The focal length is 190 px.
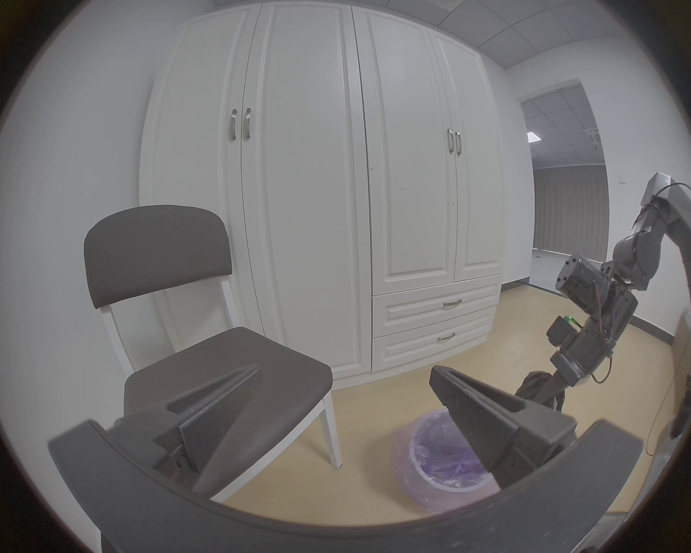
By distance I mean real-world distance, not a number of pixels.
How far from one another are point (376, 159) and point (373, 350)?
28.28 inches

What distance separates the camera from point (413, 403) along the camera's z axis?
2.164ft

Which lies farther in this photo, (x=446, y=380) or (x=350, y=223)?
(x=350, y=223)

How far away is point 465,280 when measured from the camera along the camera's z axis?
77.4 cm

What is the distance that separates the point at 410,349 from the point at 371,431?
388mm

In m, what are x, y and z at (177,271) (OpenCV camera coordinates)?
(-0.411, -0.017, 0.362)

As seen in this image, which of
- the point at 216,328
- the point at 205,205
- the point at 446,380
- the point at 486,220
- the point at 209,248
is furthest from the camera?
the point at 486,220

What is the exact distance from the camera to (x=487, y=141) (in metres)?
0.632

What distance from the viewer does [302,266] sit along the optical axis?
589 mm

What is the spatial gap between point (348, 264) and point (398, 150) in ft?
1.452

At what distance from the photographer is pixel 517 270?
5.632 feet

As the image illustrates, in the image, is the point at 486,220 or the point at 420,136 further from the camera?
the point at 486,220

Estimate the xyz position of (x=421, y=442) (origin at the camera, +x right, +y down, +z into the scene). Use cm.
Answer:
(18.8, 40.3, 34.3)

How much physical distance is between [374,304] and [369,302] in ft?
0.084

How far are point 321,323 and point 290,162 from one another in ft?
1.772

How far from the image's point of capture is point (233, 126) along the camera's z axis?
1.371 feet

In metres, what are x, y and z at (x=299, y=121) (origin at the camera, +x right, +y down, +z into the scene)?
(-0.143, -0.489, 0.467)

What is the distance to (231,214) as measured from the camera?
495 millimetres

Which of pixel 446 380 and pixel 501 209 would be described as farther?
pixel 501 209

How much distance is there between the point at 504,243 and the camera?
0.795 m

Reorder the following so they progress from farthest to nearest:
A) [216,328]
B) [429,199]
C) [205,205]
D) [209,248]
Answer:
[429,199] > [216,328] > [205,205] > [209,248]

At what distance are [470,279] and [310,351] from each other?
783 millimetres

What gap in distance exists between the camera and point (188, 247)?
1.258ft
